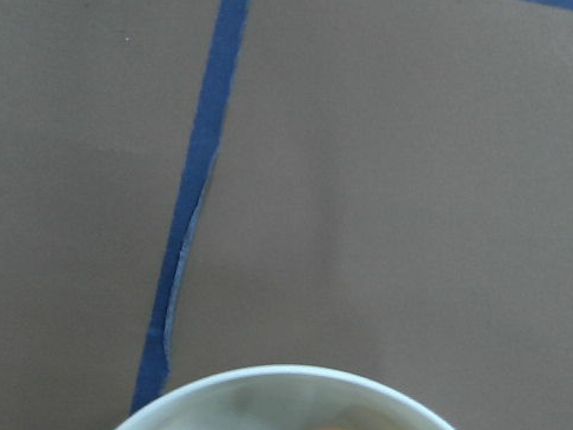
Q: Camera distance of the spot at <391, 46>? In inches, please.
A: Close to 7.4 in.
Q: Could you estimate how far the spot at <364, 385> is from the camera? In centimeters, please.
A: About 12.6 cm.
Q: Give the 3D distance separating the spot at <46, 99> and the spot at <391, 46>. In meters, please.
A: 0.116 m
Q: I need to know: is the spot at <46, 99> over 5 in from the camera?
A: yes
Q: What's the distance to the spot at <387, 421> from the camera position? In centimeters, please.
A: It's roughly 14.7 cm from the lens.
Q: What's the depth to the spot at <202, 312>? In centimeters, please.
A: Somewhere near 17.4 cm.
